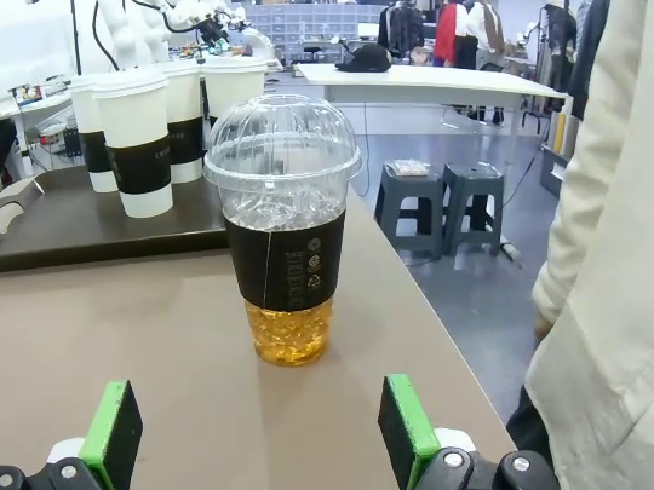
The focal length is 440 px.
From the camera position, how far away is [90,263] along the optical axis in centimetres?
42.3

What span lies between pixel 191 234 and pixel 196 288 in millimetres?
70

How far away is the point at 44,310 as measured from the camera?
1.144ft

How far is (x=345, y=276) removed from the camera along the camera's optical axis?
0.41 meters

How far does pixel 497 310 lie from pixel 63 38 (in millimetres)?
2613

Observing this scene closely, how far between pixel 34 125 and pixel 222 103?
2.13 meters

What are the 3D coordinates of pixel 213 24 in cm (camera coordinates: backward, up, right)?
(-212.6, 120.3, -60.3)

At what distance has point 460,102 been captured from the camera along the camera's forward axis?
5.708 feet

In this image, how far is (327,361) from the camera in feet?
1.01

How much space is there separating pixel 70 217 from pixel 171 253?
0.19 m

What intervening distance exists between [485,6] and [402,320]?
16.432 feet

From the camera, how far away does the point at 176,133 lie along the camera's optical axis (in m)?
0.57

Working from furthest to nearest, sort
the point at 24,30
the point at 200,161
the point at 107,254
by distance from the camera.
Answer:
the point at 24,30
the point at 200,161
the point at 107,254

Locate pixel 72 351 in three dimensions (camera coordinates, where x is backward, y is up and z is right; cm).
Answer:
(-30.4, -8.6, -20.4)

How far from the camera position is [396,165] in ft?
6.80

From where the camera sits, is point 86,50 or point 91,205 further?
point 86,50

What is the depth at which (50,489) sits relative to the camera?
0.07m

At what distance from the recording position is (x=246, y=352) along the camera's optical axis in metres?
0.32

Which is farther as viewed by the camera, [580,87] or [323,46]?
[323,46]

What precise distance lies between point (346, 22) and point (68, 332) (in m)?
5.92

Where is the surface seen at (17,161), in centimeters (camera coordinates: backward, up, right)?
(-243.2, 58.2, -210.2)

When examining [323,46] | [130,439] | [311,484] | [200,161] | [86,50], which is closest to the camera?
[130,439]

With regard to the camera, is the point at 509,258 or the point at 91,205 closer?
the point at 91,205
